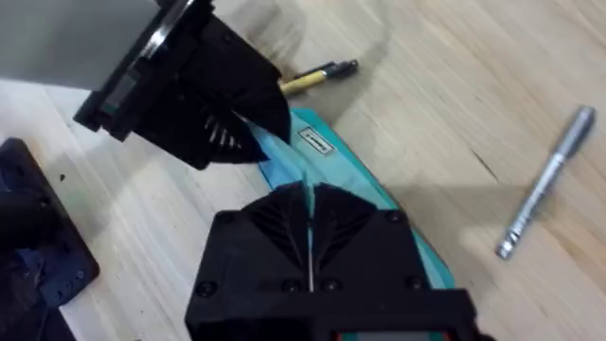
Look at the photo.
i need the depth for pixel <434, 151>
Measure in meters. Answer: approximately 0.317 metres
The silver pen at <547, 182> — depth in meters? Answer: approximately 0.287 metres
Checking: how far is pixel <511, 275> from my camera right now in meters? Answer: approximately 0.295 metres
